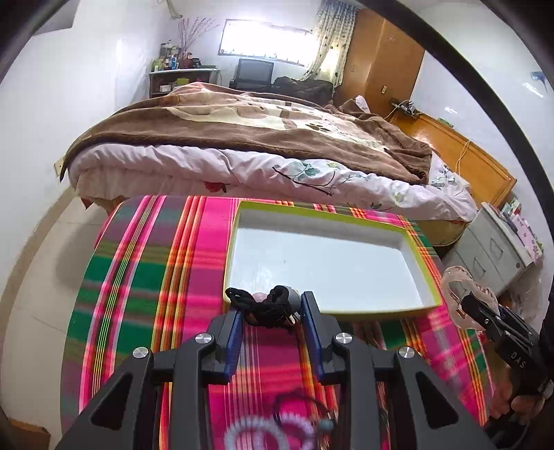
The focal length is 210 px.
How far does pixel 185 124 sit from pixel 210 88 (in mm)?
1135

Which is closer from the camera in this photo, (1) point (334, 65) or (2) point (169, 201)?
(2) point (169, 201)

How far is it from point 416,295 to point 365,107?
201.3 centimetres

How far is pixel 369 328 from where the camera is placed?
0.215 metres

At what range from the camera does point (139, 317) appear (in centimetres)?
17.2

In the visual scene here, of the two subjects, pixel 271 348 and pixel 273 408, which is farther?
pixel 271 348

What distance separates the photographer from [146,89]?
4.965 ft

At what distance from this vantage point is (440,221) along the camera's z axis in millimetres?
759

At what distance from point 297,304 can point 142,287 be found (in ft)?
0.580

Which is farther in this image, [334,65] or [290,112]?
[334,65]

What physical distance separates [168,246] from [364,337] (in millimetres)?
253

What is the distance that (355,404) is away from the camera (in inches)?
1.67

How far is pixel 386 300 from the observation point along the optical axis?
0.800ft

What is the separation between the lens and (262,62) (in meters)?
1.828

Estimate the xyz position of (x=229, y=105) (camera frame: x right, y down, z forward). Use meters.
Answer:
(-0.211, -0.633, 0.820)

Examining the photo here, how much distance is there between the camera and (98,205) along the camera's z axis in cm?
50.0

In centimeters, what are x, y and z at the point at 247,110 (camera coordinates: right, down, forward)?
(-13.1, -63.2, 87.4)

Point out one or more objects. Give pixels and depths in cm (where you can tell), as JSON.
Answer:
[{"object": "tray", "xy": [421, 268], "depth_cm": 26.8}, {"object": "pale spiral band", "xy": [268, 429]}, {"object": "bed", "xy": [242, 145], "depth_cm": 58.6}, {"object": "black hair tie", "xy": [267, 306]}, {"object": "counter", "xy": [145, 277], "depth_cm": 20.4}]
